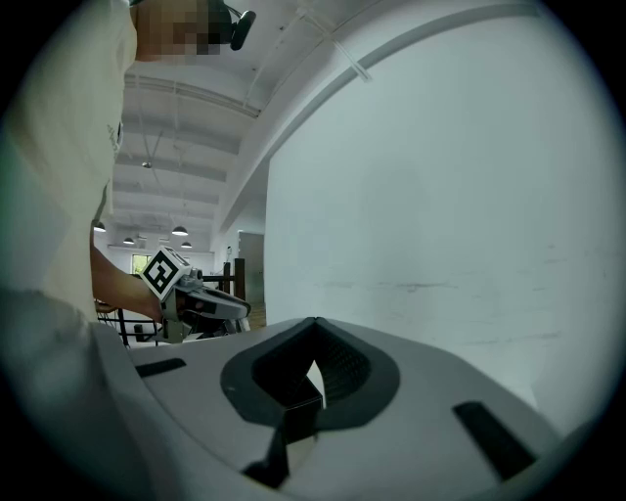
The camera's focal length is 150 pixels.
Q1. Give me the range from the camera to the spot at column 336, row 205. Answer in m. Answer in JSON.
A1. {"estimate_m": 0.582}

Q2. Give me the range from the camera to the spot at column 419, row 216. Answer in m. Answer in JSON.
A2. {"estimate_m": 0.352}

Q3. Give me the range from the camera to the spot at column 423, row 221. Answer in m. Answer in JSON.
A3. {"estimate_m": 0.343}

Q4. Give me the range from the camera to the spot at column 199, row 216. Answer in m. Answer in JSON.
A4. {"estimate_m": 4.204}

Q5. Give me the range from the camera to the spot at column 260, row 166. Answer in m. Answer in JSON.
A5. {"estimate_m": 1.308}

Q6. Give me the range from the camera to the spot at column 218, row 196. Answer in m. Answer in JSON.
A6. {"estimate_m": 4.147}

